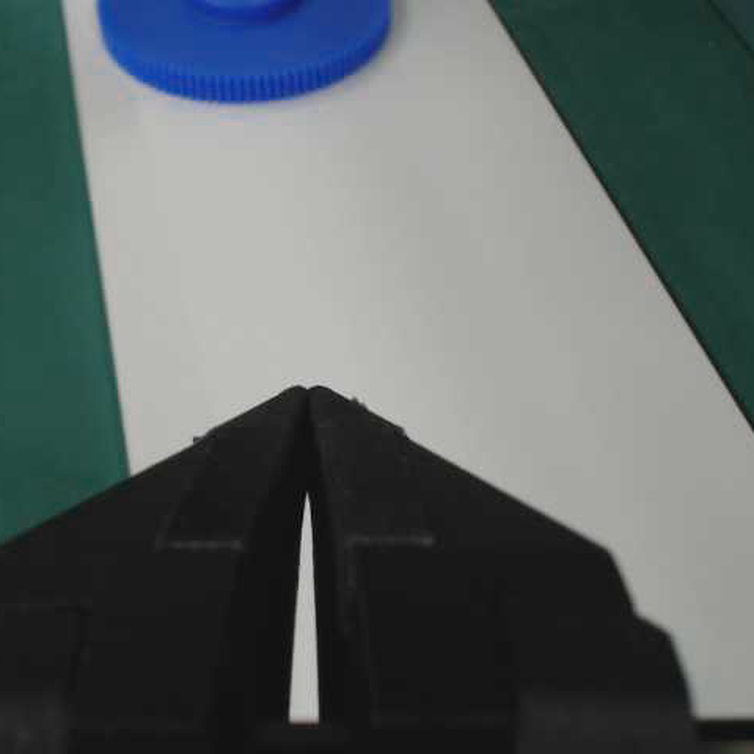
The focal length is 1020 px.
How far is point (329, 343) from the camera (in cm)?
39.0
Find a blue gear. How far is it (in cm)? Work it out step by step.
Location: (219, 51)
Endpoints: (110, 51), (377, 51)
Size in pixels = 377 − 110 = 267 px
Actual size ≈ 13.2 cm
Depth = focal length × actual size ÷ size in pixels = 1020 × 13.2 ÷ 267 = 50.4 cm
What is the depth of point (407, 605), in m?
0.079
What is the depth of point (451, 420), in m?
0.363
